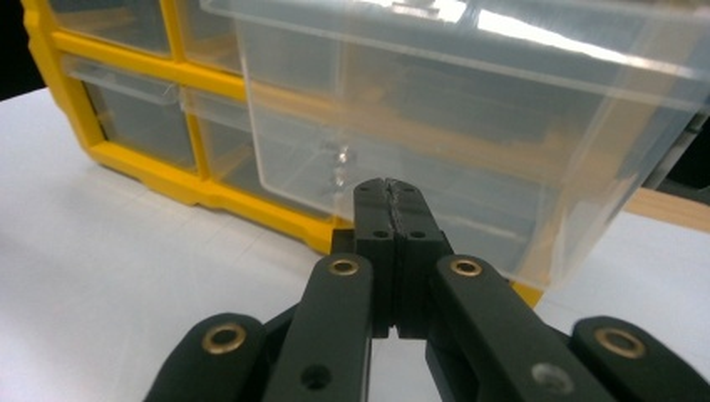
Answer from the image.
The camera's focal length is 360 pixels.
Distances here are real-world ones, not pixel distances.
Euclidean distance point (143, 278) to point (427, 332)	23.1 centimetres
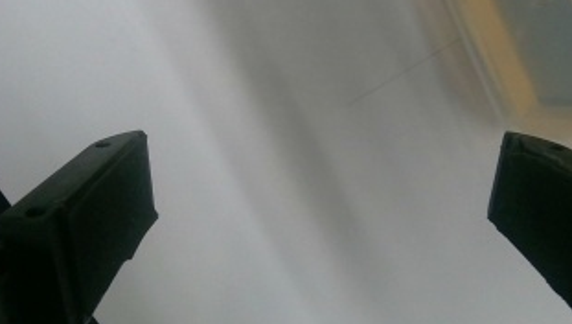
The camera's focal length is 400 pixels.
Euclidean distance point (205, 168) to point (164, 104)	4.8 centimetres
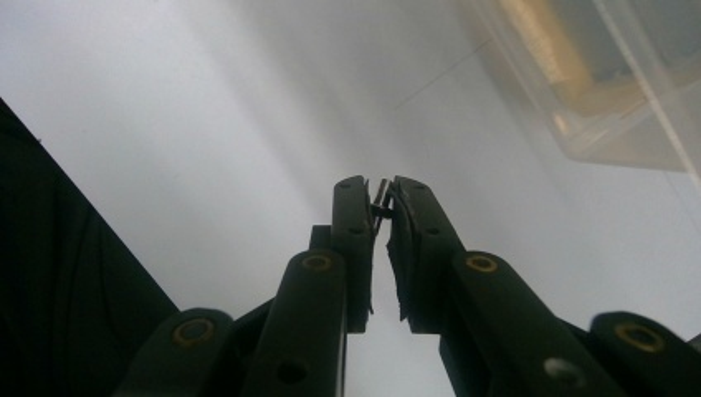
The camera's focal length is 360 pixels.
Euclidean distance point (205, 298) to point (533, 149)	26.1 centimetres
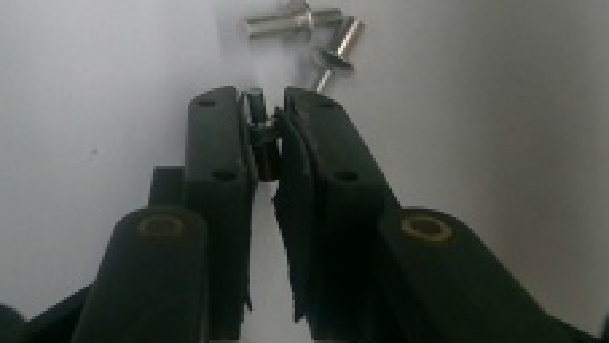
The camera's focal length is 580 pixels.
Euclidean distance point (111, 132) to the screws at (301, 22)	4.3 centimetres
